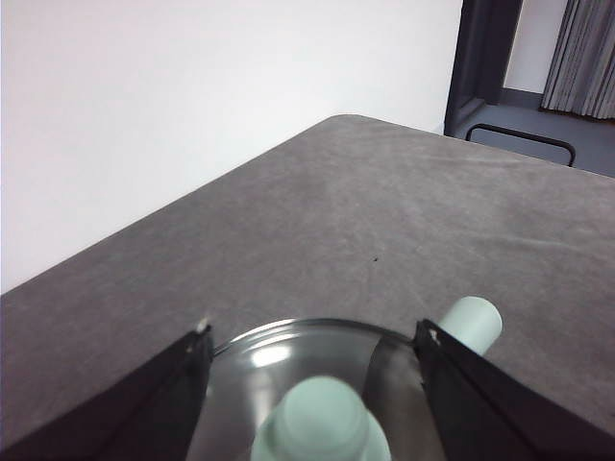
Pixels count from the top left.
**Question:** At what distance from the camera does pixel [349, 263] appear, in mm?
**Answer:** 493 mm

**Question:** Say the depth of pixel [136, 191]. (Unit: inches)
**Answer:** 21.6 in

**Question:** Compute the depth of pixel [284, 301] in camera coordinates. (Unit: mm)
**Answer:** 447 mm

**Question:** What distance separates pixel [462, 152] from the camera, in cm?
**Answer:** 72.1 cm

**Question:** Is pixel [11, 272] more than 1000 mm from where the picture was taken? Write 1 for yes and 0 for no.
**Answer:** 0

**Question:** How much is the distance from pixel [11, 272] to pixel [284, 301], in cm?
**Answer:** 28.9 cm

